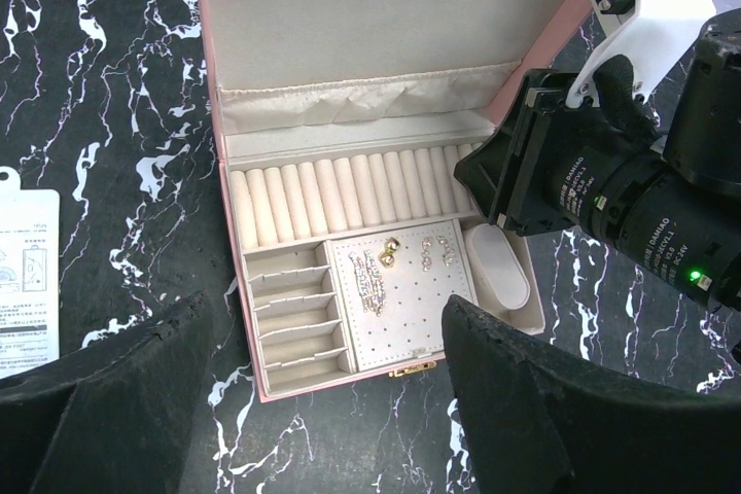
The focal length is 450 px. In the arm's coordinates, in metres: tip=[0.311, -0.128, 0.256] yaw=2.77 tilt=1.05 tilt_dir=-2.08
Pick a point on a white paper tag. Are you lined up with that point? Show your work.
White paper tag: at (0, 293)
Going straight down, the gripper lands at: (274, 314)
Error right in the picture ≈ -0.203 m
Error up in the picture ≈ 0.015 m
Picture right, in the arm's axes = (cos(yaw), sin(yaw)) = (cos(2.77), sin(2.77)) = (-0.932, 0.363)
Picture up, in the arm's axes = (-sin(yaw), cos(yaw)) = (-0.363, -0.932)
Move = error right · picture right + error up · picture up = -0.203 · (-0.932, 0.363) + 0.015 · (-0.363, -0.932) = (0.184, -0.088) m
Target = tip + move = (0.311, -0.128) + (0.184, -0.088) = (0.495, -0.216) m
Distance to move = √(0.184² + (-0.088)²) = 0.204 m
Lined up (within 0.02 m)? 0.204 ≥ 0.02, so no
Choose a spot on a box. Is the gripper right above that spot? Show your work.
Box: at (364, 86)
Going straight down, the gripper lands at: (274, 314)
Error right in the picture ≈ 0.053 m
Error up in the picture ≈ 0.151 m
Picture right, in the arm's axes = (cos(yaw), sin(yaw)) = (cos(2.77), sin(2.77)) = (-0.932, 0.363)
Picture up, in the arm's axes = (-sin(yaw), cos(yaw)) = (-0.363, -0.932)
Move = error right · picture right + error up · picture up = 0.053 · (-0.932, 0.363) + 0.151 · (-0.363, -0.932) = (-0.104, -0.121) m
Target = tip + move = (0.311, -0.128) + (-0.104, -0.121) = (0.207, -0.249) m
Distance to move = √((-0.104)² + (-0.121)²) = 0.160 m
Lined up (within 0.02 m)? 0.160 ≥ 0.02, so no
